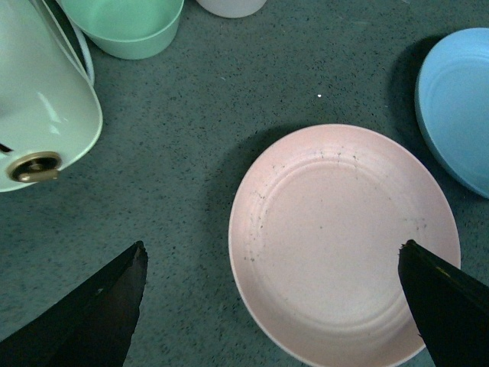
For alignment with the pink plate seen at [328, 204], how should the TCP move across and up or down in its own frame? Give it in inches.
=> right 3.0 in, down 3.8 in
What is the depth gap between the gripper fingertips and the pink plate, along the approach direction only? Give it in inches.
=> 7.0 in
